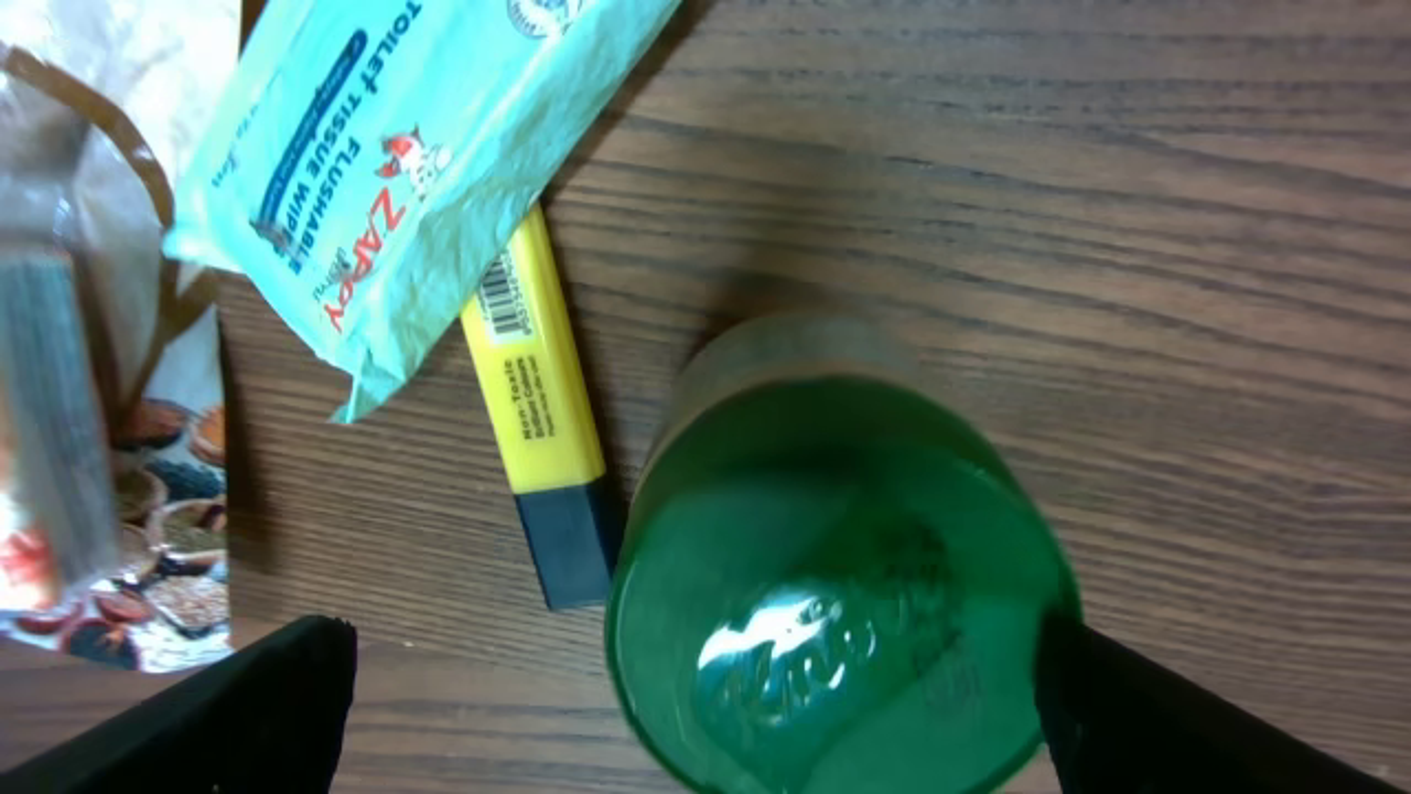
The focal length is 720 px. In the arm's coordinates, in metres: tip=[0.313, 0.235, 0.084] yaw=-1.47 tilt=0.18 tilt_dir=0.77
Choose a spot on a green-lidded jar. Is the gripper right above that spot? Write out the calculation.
Green-lidded jar: at (845, 574)
Spot straight below the gripper: (697, 656)
Error right in the image ≈ 0.018 m
Error up in the image ≈ 0.017 m
Image right, in the arm's axes = (cos(yaw), sin(yaw)) = (cos(-1.47), sin(-1.47)) = (0.101, -0.995)
Image up, in the arm's axes = (-sin(yaw), cos(yaw)) = (0.995, 0.101)
Move = error right × image right + error up × image up = 0.018 × (0.101, -0.995) + 0.017 × (0.995, 0.101) = (0.019, -0.016) m
Goal = tip + move = (0.313, 0.235) + (0.019, -0.016) = (0.332, 0.219) m
Length of the move = √(0.019² + (-0.016)²) = 0.025 m
Lined up (within 0.02 m)? 0.025 ≥ 0.02, so no
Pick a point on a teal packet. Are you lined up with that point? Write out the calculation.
Teal packet: at (408, 109)
Spot straight below the gripper: (697, 656)
Error right in the image ≈ -0.063 m
Error up in the image ≈ 0.074 m
Image right, in the arm's axes = (cos(yaw), sin(yaw)) = (cos(-1.47), sin(-1.47)) = (0.101, -0.995)
Image up, in the arm's axes = (-sin(yaw), cos(yaw)) = (0.995, 0.101)
Move = error right × image right + error up × image up = -0.063 × (0.101, -0.995) + 0.074 × (0.995, 0.101) = (0.067, 0.070) m
Goal = tip + move = (0.313, 0.235) + (0.067, 0.070) = (0.380, 0.305) m
Length of the move = √(0.067² + 0.070²) = 0.097 m
Lined up (within 0.02 m)? 0.097 ≥ 0.02, so no
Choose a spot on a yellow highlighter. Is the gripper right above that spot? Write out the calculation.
Yellow highlighter: at (516, 312)
Spot straight below the gripper: (697, 656)
Error right in the image ≈ -0.051 m
Error up in the image ≈ 0.031 m
Image right, in the arm's axes = (cos(yaw), sin(yaw)) = (cos(-1.47), sin(-1.47)) = (0.101, -0.995)
Image up, in the arm's axes = (-sin(yaw), cos(yaw)) = (0.995, 0.101)
Move = error right × image right + error up × image up = -0.051 × (0.101, -0.995) + 0.031 × (0.995, 0.101) = (0.026, 0.054) m
Goal = tip + move = (0.313, 0.235) + (0.026, 0.054) = (0.339, 0.289) m
Length of the move = √(0.026² + 0.054²) = 0.060 m
Lined up (within 0.02 m)? 0.060 ≥ 0.02, so no
